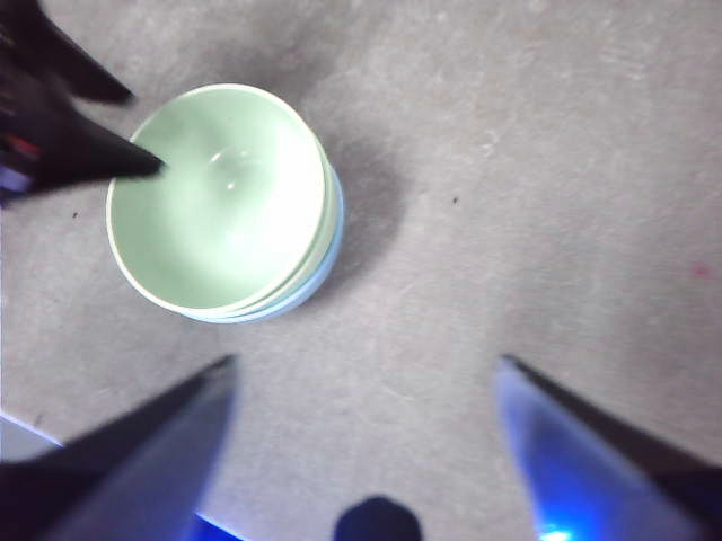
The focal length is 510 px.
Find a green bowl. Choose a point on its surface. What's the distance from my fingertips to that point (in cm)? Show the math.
Where the fingertips would meet: pixel (369, 366), depth ≈ 13.4 cm
Green bowl: pixel (209, 236), depth ≈ 35.5 cm
Ahead = object depth − fingertip depth = 35.5 − 13.4 = 22.1 cm
Right of the fingertips ≈ -11.2 cm
Down from the fingertips ≈ -4.9 cm
Distance = √(ahead² + right² + down²) = √(22.1² + (-11.2)² + (-4.9)²) = 25.3 cm
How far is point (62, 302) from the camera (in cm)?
38.6
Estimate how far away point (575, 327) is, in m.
0.32
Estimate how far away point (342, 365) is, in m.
0.34
